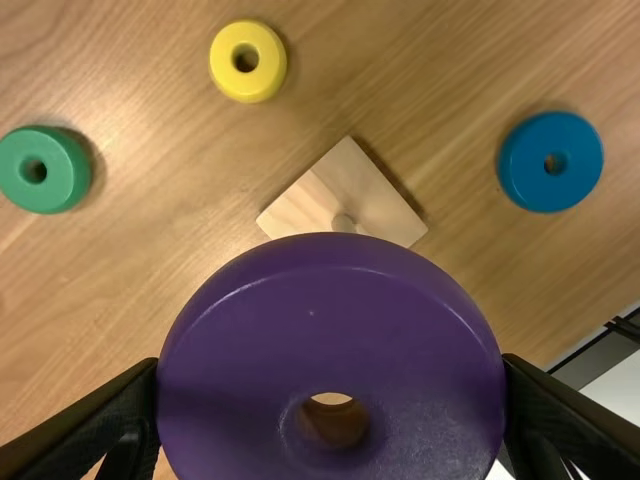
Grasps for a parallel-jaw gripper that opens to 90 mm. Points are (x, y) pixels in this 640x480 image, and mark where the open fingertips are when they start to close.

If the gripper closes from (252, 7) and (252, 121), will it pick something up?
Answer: Yes

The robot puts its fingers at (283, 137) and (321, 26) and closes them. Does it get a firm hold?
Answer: No

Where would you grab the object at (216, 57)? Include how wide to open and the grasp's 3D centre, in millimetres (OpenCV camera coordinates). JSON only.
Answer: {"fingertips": [[210, 102], [293, 29]], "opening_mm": 71, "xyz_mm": [-47, -112, 254]}

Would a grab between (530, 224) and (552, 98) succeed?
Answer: Yes

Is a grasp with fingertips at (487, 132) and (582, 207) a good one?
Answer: Yes

